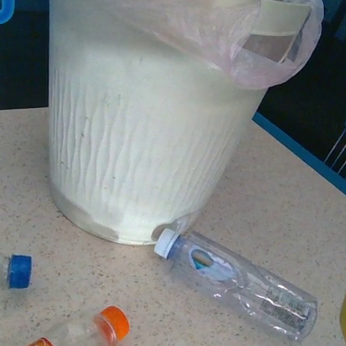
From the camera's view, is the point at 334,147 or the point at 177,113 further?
the point at 334,147

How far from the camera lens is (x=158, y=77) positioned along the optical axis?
0.29 m

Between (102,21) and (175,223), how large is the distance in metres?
0.25

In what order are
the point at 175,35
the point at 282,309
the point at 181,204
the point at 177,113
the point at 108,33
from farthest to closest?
the point at 181,204
the point at 282,309
the point at 177,113
the point at 108,33
the point at 175,35

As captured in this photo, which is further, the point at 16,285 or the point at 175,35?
the point at 16,285

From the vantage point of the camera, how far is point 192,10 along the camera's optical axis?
25.0 centimetres

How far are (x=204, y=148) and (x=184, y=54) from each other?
109mm

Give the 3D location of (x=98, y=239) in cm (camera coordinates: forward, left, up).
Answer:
(43.0, 9.0, -8.0)

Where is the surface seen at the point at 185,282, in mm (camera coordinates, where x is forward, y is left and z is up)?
(417, -14, -126)

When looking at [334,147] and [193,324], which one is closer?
[193,324]

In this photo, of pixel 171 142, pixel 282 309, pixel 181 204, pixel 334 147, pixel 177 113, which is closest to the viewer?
pixel 177 113

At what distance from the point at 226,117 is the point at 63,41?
164mm

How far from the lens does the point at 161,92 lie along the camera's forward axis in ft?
0.98

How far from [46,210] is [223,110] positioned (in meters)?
0.26

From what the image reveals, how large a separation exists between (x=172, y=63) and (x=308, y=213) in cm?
41.0

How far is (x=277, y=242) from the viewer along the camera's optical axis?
1.690 ft

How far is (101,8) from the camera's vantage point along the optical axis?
27.0 cm

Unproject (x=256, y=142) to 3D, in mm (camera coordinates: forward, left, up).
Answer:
(737, -168, 62)

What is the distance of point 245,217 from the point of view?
53.9 centimetres

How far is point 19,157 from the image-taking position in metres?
0.51

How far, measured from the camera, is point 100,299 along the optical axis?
369mm

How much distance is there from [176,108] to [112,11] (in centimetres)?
9.3

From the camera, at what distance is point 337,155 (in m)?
0.74
